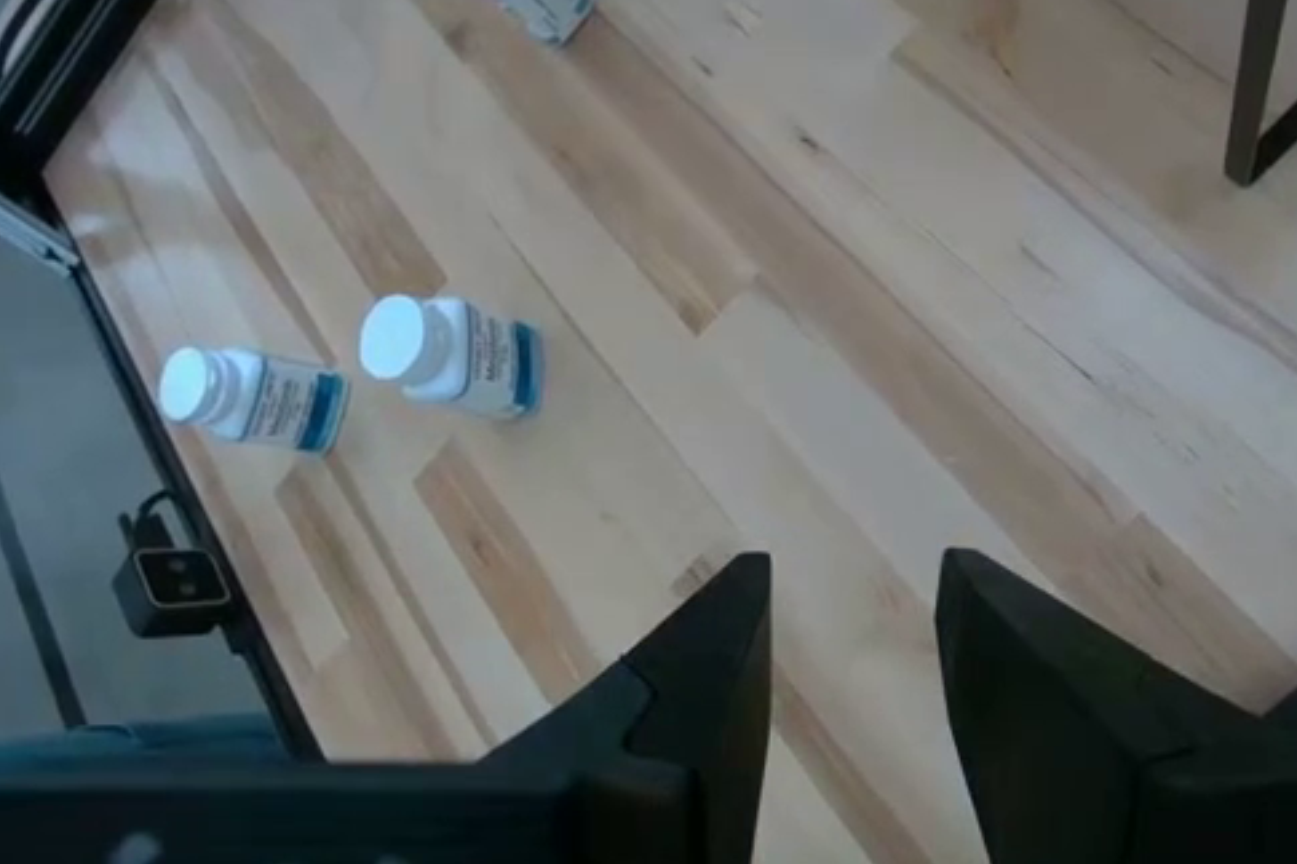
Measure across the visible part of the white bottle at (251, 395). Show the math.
Physical span ≈ 4.6 cm
Endpoints: (242, 439), (261, 356)
Apparent span = √((261 - 242)² + (439 - 356)²) = 85 px
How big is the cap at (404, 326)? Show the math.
Physical span ≈ 3.7 cm
Endpoints: (397, 380), (408, 298)
Apparent span = √((408 - 397)² + (380 - 298)²) = 83 px
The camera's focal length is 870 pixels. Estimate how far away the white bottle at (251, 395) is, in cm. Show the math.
Distance from the camera = focal length × physical span / apparent span = 870 × 4.6 / 85 = 47.1 cm
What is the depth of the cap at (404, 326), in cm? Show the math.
Distance from the camera = focal length × physical span / apparent span = 870 × 3.7 / 83 = 38.8 cm
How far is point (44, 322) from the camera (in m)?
0.66
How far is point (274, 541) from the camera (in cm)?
52.0
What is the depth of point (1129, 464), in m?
0.33
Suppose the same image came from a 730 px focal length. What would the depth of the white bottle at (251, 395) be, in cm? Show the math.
Distance from the camera = focal length × physical span / apparent span = 730 × 4.6 / 85 = 39.5 cm
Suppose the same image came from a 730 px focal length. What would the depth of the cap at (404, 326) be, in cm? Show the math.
Distance from the camera = focal length × physical span / apparent span = 730 × 3.7 / 83 = 32.5 cm
